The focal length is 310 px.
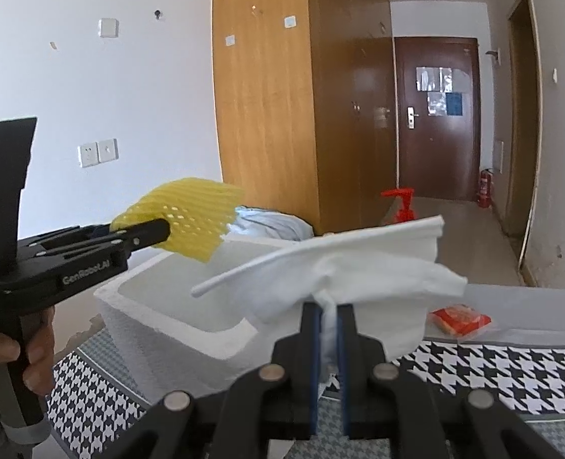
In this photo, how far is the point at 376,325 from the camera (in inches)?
4.74

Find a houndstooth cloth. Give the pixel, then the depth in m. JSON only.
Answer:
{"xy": [528, 368], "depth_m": 0.264}

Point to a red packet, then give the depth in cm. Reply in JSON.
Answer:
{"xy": [461, 318], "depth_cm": 36.0}

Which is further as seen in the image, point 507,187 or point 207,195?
point 507,187

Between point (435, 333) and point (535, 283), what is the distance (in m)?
1.642

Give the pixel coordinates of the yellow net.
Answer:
[189,216]

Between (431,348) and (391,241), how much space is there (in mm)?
317

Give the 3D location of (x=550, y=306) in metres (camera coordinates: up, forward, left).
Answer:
(-0.129, 0.354, -0.433)

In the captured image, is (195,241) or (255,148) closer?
(195,241)

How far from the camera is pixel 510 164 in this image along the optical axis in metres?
2.165

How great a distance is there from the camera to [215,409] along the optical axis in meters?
0.071

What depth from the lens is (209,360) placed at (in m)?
0.176

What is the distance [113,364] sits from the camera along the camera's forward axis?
38.4 cm

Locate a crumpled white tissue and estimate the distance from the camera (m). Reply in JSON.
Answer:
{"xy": [366, 277], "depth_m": 0.117}

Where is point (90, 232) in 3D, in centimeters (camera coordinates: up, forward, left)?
(-0.2, 21.7, 15.8)

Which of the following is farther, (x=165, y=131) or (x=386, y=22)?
(x=386, y=22)

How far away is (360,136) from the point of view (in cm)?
208.7

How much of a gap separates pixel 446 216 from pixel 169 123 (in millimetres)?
2749

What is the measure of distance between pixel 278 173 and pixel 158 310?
133.0 centimetres

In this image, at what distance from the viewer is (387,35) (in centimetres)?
278.7

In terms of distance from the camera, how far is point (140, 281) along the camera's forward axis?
291mm
